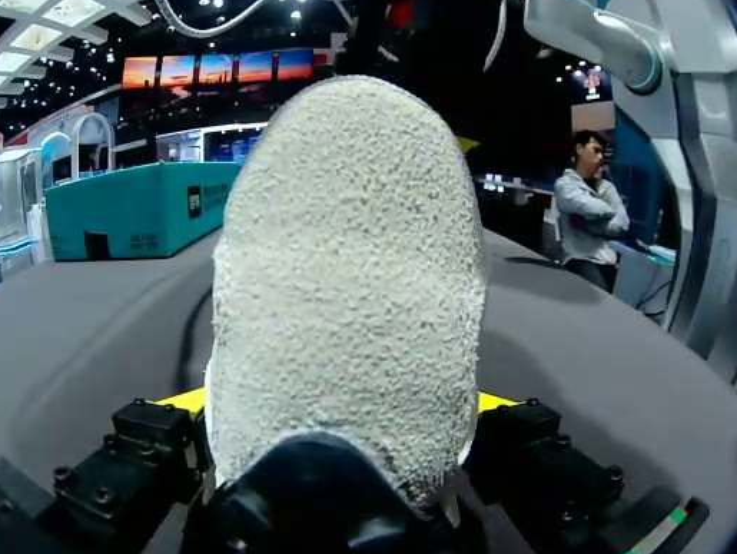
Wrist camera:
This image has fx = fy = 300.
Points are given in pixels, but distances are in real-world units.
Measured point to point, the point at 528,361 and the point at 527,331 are 4.9 cm apart.
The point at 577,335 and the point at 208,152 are 529.6 cm apart.
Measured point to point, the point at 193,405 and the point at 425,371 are 7.6 cm apart.
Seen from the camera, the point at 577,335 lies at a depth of 22.2 cm.
